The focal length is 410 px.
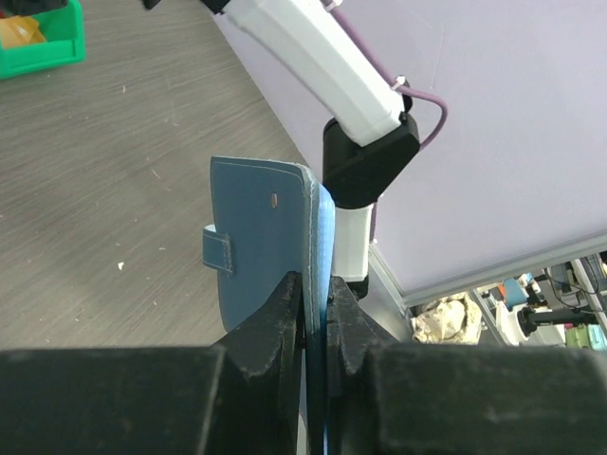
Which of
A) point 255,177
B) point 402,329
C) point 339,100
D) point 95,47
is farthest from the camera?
point 402,329

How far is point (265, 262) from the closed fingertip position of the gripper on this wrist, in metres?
0.02

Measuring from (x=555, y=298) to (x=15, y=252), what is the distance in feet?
3.61

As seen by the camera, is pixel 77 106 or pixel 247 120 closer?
pixel 77 106

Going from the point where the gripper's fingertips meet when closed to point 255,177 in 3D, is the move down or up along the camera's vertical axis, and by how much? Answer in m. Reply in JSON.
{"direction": "up", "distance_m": 0.036}

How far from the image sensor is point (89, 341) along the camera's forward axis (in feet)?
1.46

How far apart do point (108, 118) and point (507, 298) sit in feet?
5.09

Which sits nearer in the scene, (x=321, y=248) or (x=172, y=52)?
(x=321, y=248)

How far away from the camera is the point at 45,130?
49.6 centimetres

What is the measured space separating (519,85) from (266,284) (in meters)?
0.75

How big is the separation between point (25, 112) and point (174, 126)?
212mm

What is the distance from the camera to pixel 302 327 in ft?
0.34

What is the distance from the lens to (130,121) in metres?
0.59

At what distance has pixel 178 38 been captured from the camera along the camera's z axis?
0.74m

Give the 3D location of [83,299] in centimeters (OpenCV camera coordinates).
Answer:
(-24.3, 7.9, 45.8)

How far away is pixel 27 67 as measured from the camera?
474 mm

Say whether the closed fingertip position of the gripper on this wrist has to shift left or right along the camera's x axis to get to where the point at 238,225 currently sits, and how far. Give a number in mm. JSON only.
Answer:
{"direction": "left", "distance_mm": 28}

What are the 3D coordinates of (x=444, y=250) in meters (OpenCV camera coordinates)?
(0.324, 0.053, 0.931)

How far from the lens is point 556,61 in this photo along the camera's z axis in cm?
68.0

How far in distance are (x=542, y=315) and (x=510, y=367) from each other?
5.302ft

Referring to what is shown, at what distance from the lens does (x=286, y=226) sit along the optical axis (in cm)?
13.4

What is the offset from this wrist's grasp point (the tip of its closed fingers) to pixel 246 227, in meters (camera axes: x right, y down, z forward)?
(-0.024, -0.019, 0.005)

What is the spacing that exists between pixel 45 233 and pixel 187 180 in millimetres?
225

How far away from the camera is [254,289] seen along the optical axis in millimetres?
157

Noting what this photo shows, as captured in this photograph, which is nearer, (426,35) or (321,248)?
(321,248)

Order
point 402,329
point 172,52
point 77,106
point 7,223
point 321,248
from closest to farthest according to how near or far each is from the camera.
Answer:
point 321,248, point 7,223, point 77,106, point 172,52, point 402,329

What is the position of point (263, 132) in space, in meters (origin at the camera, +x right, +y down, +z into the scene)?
(-0.081, -0.194, 0.838)
